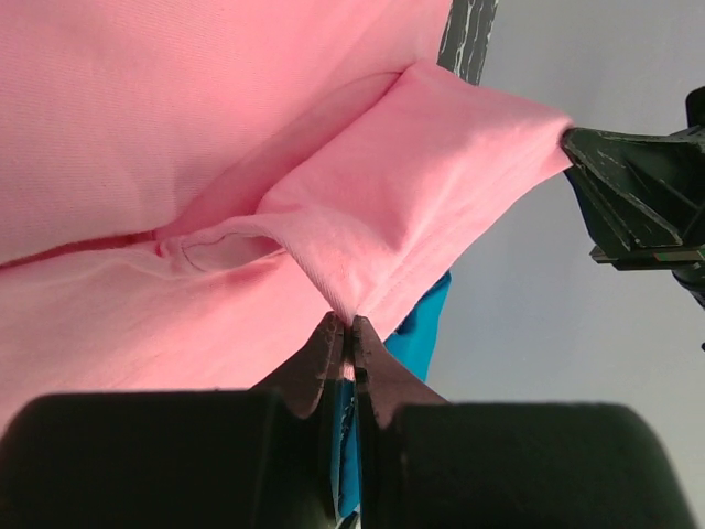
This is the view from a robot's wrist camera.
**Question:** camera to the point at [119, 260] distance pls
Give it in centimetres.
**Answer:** 11.7

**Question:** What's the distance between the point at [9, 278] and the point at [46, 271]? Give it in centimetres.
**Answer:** 0.8

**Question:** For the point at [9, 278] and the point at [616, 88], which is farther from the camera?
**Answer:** point at [616, 88]

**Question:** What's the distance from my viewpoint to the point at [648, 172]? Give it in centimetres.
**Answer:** 23.2

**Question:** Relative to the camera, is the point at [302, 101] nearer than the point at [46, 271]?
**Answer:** No

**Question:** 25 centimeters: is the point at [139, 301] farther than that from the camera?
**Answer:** No

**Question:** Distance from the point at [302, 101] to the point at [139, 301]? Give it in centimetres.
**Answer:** 9.8

